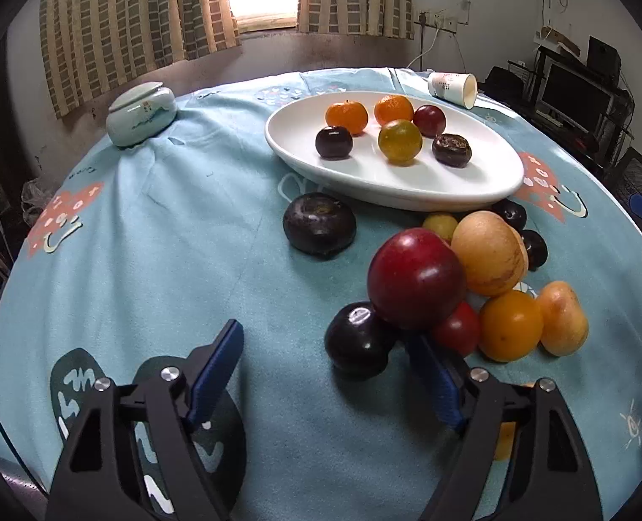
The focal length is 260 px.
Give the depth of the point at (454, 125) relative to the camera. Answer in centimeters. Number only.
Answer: 26.6
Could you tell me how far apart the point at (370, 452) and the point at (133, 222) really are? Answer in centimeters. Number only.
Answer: 23.8
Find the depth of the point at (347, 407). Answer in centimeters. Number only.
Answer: 10.4
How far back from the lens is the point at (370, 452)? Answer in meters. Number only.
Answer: 0.089
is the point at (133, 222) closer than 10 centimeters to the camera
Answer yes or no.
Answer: no
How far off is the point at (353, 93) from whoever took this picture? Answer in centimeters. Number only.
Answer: 29.5
